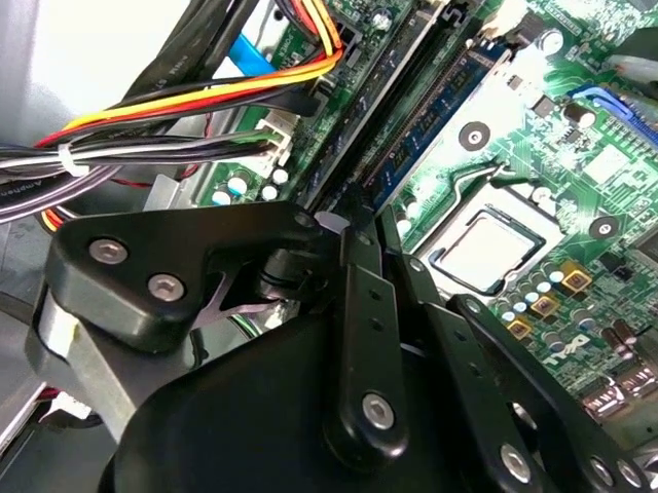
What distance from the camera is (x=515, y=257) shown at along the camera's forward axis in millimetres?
181

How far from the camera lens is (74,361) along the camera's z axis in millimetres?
74

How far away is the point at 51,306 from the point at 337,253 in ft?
0.233

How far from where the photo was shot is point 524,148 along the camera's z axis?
15.9 cm

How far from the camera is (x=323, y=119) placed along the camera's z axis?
0.515 ft

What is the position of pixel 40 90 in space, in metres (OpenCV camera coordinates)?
(-0.125, -0.066, 0.175)

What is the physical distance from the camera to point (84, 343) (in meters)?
0.071

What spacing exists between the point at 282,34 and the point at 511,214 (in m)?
0.115

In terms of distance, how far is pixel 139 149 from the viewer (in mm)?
112

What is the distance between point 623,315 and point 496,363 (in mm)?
139

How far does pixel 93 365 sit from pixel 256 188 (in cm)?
10.8

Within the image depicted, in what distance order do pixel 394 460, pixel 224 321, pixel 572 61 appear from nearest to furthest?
pixel 394 460, pixel 572 61, pixel 224 321

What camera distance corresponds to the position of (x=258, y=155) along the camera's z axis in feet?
0.444

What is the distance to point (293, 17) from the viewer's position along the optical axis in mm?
105

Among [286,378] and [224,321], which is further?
[224,321]

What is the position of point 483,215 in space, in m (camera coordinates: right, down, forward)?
(0.065, -0.012, 0.171)

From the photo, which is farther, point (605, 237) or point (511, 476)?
point (605, 237)

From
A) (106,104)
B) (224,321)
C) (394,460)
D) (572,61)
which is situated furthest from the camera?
(224,321)

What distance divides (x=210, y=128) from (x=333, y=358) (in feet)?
0.380

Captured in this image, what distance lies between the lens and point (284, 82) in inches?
4.38

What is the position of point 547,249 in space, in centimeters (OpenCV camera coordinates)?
(9.6, 0.3, 17.7)

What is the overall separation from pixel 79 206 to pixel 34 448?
122 millimetres
